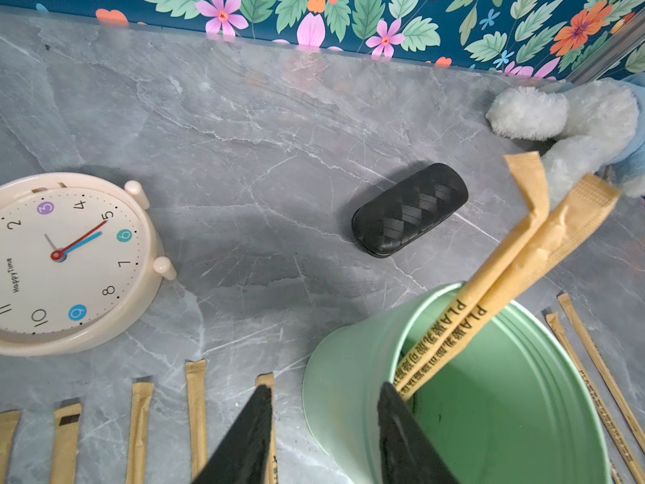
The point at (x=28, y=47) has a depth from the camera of 286 millimetres.
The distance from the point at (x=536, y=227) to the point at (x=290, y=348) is 201 millimetres.
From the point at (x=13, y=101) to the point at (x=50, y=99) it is 27 millimetres.
